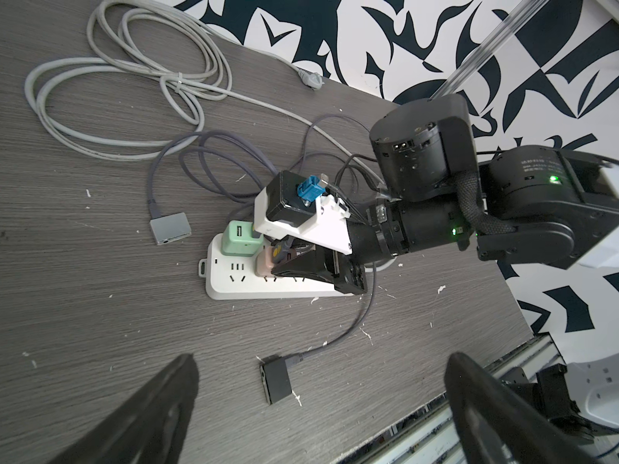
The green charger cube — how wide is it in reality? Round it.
5 centimetres.
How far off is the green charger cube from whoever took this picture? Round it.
30 centimetres.
